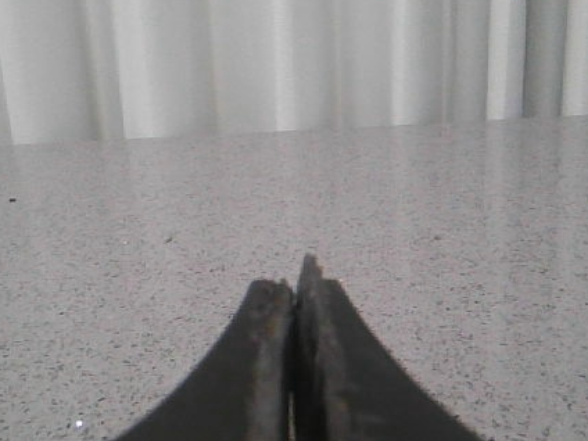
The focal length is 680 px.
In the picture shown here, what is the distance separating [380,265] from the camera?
412 millimetres

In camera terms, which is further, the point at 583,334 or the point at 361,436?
the point at 583,334

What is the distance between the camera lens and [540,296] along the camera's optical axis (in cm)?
36.6

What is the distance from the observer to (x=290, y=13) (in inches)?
28.26

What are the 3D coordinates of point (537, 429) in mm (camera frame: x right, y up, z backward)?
(93, -79, -268)

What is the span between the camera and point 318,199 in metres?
0.533

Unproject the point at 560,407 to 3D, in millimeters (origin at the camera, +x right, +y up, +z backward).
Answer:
(107, -74, -279)

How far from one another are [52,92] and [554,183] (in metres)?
0.536

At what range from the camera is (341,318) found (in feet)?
0.342

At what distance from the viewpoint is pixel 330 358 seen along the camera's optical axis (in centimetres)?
9.1

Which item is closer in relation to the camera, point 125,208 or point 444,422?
point 444,422

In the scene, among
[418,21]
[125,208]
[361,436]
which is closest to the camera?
[361,436]

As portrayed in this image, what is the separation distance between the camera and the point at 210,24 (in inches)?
29.03

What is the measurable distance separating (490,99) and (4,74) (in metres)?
0.538

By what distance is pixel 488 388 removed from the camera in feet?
0.960

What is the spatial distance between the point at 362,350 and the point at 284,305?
21 mm

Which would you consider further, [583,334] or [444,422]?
[583,334]

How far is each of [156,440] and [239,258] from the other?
36.2cm

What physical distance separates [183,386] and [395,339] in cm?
25.8

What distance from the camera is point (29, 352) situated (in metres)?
0.341

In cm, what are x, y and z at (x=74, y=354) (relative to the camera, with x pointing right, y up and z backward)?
(-10.6, -6.4, -33.7)

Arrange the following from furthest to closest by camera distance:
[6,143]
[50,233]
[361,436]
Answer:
[6,143], [50,233], [361,436]

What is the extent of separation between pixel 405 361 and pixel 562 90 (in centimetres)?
56.0
